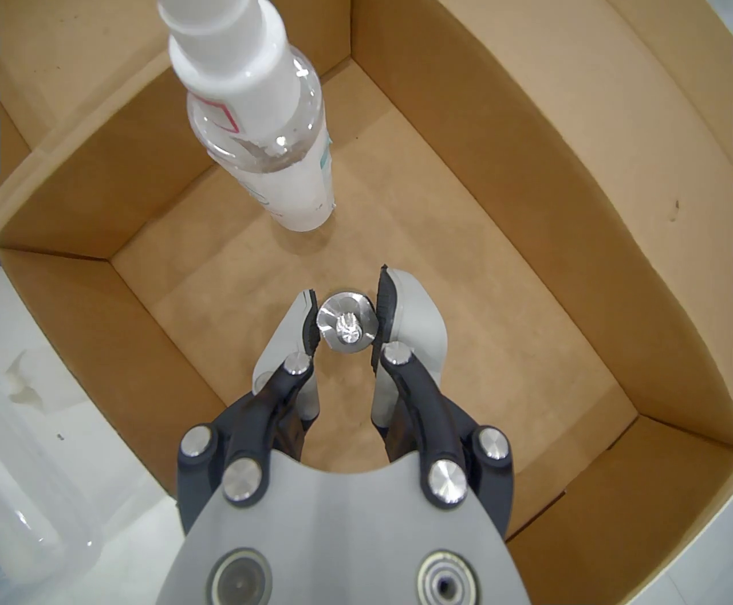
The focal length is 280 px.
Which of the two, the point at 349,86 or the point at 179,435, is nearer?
the point at 179,435

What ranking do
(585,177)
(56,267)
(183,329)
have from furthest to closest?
(183,329) → (56,267) → (585,177)

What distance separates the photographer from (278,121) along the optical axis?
7.1 centimetres

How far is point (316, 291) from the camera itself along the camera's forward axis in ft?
0.557

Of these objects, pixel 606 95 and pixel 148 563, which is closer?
pixel 606 95

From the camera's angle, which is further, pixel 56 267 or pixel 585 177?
pixel 56 267

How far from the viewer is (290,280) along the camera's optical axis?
0.170m

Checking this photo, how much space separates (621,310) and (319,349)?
169 mm

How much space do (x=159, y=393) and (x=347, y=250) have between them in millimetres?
125

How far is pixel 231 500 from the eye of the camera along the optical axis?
53 millimetres

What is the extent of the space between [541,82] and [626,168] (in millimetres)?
55

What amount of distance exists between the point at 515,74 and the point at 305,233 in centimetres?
12.8

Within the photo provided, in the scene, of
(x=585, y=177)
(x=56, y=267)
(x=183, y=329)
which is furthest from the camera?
(x=183, y=329)

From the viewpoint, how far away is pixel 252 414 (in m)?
0.071

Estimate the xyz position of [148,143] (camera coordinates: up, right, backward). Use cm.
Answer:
(7.1, -10.0, -12.7)

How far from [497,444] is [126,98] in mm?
180

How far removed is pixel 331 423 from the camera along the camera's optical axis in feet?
0.554

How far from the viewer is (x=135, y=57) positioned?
0.551 ft

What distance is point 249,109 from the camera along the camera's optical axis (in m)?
0.064

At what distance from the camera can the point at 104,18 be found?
0.550 ft

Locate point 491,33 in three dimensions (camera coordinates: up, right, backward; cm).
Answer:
(10.9, 5.8, -10.7)

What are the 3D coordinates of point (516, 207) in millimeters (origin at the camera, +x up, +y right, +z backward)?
(46, 90, -148)

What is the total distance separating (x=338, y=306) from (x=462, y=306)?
0.094 metres
